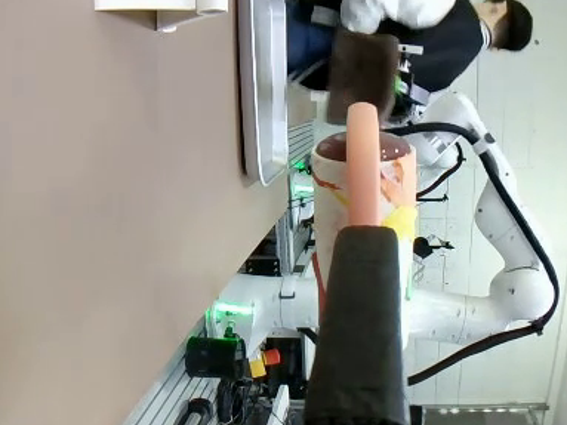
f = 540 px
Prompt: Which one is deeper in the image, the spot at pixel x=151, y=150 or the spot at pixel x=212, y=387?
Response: spot at pixel x=212, y=387

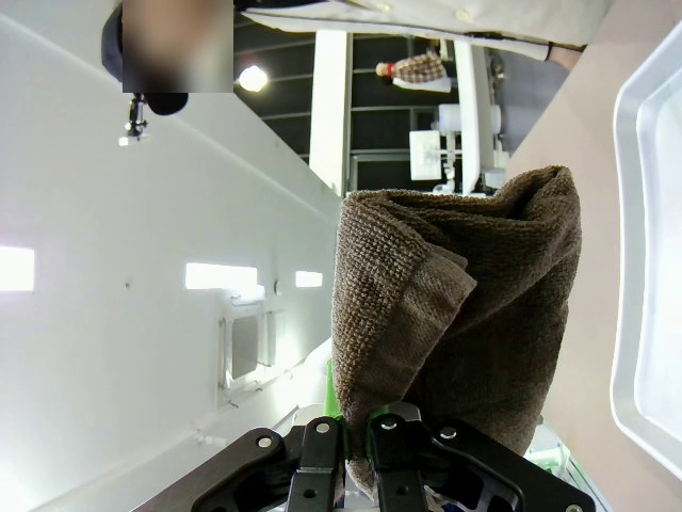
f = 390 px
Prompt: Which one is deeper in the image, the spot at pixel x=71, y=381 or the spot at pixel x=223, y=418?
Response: spot at pixel x=223, y=418

